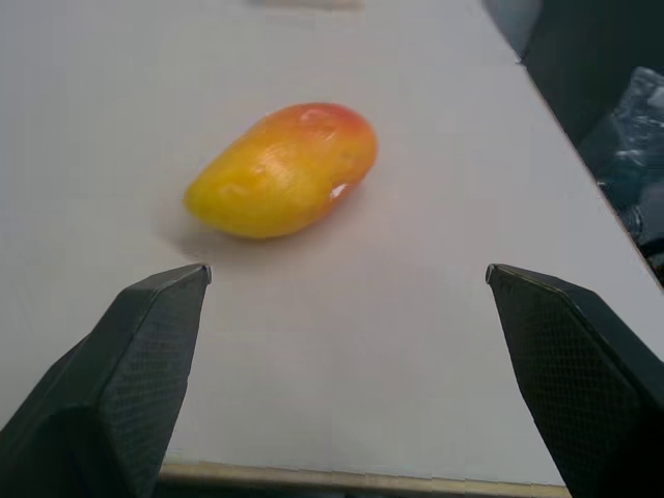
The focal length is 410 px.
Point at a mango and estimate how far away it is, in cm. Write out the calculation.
Location: (282, 169)
Opposite edges: (247, 131), (322, 216)
Apparent size = sqrt((322 - 247)**2 + (216 - 131)**2) = 113 px
Physical size ~ 5.7 cm
Depth = focal length * physical size / apparent size = 410 * 5.7 / 113 = 20.7 cm
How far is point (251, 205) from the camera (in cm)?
19.0
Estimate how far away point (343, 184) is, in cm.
21.3
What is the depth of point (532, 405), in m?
0.080
